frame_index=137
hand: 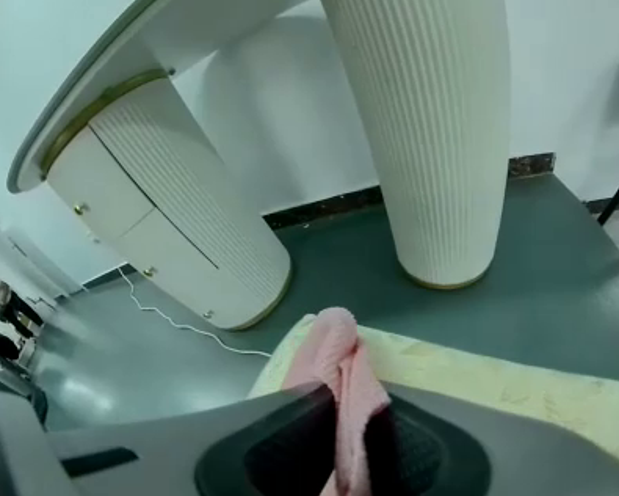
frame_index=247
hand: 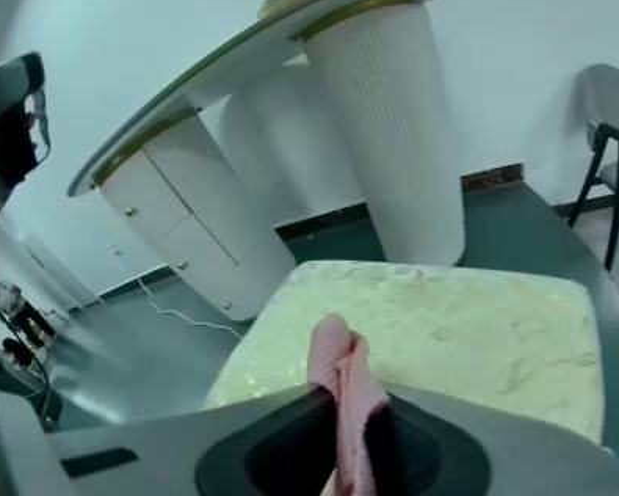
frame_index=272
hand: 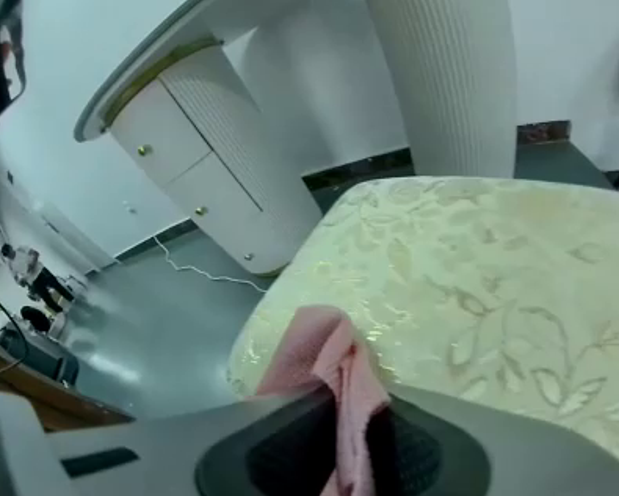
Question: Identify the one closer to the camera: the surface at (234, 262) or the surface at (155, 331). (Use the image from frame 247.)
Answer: surface at (234, 262)

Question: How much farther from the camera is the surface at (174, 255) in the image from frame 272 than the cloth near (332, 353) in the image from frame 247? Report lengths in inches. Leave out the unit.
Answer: 58.4

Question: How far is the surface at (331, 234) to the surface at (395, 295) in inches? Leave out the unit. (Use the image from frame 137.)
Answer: 15.7

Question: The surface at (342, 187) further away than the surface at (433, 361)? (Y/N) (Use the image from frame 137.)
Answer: Y.

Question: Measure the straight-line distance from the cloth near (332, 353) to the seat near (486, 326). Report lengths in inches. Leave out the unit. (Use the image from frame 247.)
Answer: 5.0

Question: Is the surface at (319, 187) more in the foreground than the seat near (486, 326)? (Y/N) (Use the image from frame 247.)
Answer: N.

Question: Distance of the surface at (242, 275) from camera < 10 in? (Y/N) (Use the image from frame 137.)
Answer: N.

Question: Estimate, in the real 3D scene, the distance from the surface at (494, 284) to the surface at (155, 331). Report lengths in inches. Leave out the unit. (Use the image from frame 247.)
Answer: 63.7

